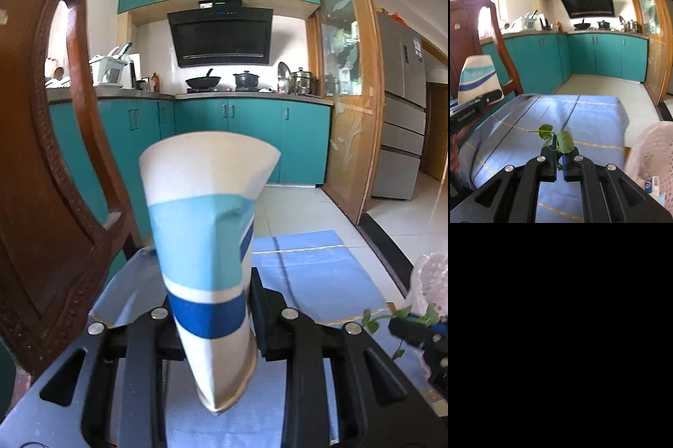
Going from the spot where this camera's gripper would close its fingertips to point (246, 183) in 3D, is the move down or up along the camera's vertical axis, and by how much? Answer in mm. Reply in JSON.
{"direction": "up", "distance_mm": 46}

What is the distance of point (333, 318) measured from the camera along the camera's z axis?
0.750 feet

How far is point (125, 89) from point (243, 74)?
1.224 meters

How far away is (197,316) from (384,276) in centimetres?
114.5

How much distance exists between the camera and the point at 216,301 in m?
0.061

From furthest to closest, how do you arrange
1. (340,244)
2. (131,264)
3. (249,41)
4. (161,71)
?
(161,71), (249,41), (340,244), (131,264)

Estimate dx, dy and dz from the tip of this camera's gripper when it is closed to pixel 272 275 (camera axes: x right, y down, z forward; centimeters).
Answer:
(7.5, 4.5, 18.0)

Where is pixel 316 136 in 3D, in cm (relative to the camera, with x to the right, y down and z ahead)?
(77.1, -72.3, 152.5)

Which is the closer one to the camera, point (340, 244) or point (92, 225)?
point (92, 225)

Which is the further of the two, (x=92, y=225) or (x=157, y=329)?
(x=92, y=225)

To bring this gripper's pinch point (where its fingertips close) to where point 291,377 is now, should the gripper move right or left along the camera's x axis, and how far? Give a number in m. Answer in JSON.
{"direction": "right", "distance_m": 0.020}

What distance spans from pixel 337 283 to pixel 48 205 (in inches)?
15.29

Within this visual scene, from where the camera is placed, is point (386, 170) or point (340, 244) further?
point (386, 170)

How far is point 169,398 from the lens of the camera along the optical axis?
157 millimetres

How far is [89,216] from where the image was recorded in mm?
228

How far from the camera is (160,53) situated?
157.4cm

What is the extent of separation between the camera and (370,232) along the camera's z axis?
1137 millimetres

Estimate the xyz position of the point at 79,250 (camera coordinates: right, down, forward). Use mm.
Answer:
(-168, 32, 204)

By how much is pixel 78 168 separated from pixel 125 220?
1.244 feet

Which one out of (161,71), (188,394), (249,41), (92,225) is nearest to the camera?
(188,394)

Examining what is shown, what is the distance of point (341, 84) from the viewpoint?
119.5 cm

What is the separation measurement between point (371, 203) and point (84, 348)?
2.006 m

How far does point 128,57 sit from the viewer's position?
0.769 meters

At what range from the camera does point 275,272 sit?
0.315 metres

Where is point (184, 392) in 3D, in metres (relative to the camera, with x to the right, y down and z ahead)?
(-0.041, 0.174, 0.165)

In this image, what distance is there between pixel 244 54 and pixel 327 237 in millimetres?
1985

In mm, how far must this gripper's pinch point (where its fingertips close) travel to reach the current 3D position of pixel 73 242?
183
